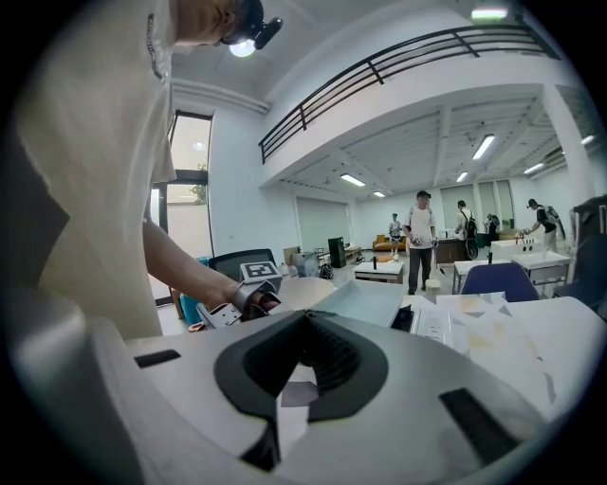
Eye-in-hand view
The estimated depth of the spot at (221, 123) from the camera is 274 cm.
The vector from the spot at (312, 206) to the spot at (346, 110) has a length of 340 cm.
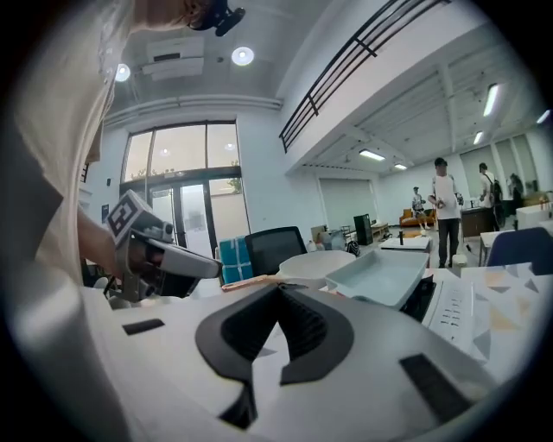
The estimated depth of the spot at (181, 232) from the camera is 287 cm.
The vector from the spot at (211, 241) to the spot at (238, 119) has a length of 370 cm.
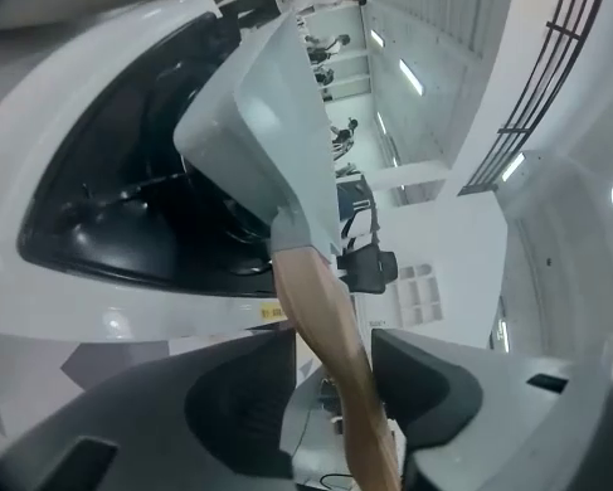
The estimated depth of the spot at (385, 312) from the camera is 275 cm.
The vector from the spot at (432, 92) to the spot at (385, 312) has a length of 394 cm.
